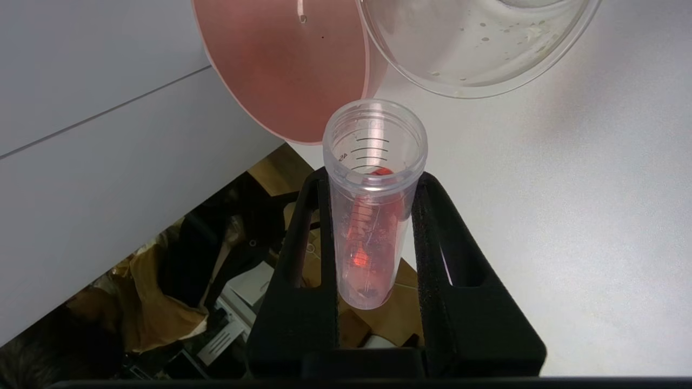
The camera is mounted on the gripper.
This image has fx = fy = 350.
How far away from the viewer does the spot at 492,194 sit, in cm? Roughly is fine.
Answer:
Somewhere near 28 cm.
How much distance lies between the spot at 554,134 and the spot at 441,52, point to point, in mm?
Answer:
About 91 mm, straight-line.
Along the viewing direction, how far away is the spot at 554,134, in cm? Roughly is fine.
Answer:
Its depth is about 22 cm.
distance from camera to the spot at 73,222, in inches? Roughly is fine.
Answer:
Its depth is about 17 in.
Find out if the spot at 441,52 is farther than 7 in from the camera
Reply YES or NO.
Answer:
YES
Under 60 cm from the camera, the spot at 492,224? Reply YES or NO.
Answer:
YES
